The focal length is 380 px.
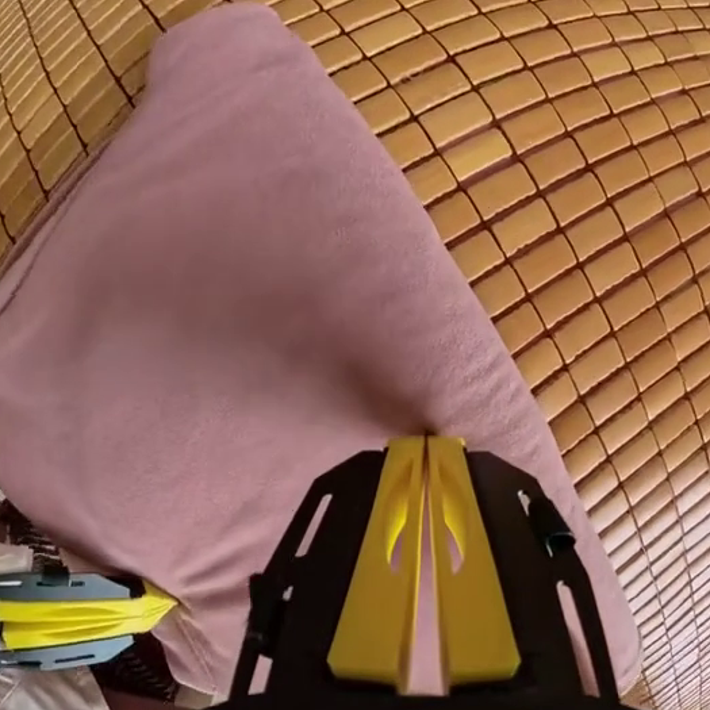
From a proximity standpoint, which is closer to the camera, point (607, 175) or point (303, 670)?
point (303, 670)

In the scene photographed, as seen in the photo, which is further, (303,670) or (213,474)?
(213,474)

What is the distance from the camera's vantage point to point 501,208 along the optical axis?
171 millimetres

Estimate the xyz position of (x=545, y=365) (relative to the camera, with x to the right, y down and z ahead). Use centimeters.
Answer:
(9.8, 0.3, 18.1)

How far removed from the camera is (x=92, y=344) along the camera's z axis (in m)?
0.19

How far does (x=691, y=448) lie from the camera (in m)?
0.18

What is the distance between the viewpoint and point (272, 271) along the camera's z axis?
17.2 centimetres

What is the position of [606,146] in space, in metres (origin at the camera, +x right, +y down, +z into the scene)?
(0.125, -0.120, 0.162)

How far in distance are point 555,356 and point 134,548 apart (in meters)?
0.27

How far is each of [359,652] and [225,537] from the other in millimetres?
166

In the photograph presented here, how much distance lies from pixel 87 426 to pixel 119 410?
0.03m

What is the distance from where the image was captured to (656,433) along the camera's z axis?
184 mm

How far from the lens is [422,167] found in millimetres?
170

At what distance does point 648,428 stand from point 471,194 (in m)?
0.17

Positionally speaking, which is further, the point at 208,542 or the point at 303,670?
the point at 208,542

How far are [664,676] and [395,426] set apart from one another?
42.9 centimetres

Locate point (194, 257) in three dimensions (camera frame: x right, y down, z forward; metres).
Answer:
(-0.077, -0.048, 0.176)

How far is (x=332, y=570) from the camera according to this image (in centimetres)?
7.0

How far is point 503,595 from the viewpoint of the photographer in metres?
0.06

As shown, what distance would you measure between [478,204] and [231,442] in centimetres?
16.6

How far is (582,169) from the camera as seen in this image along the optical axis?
167mm
